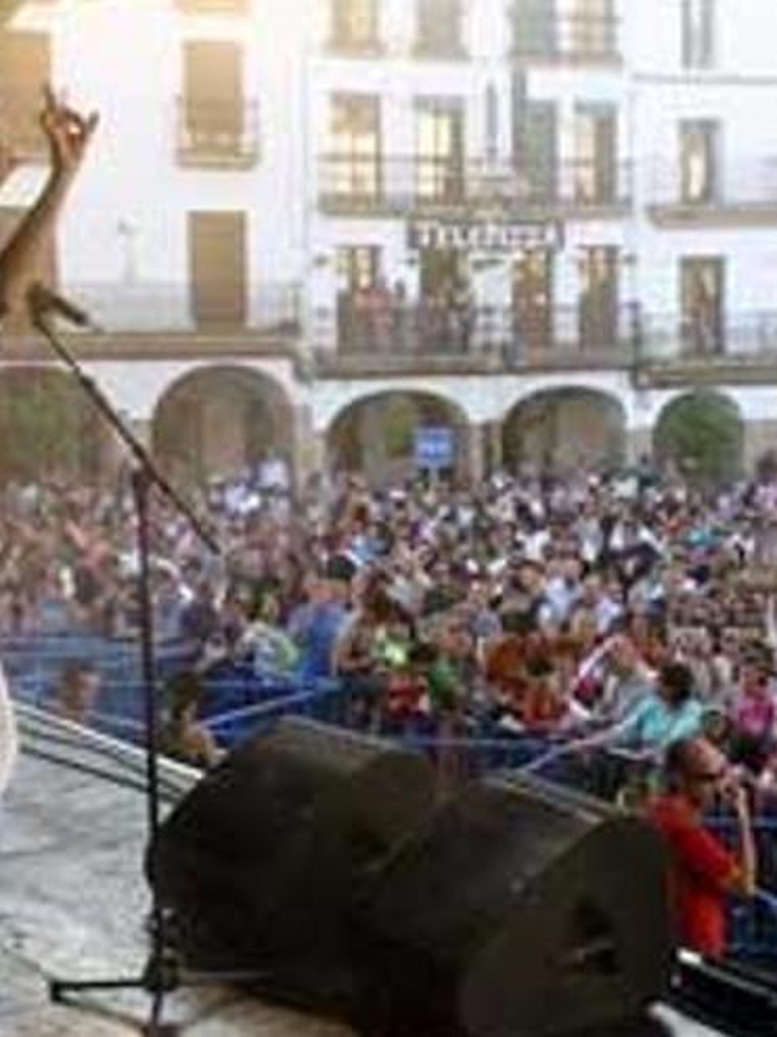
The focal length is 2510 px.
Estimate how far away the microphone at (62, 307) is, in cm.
456.8
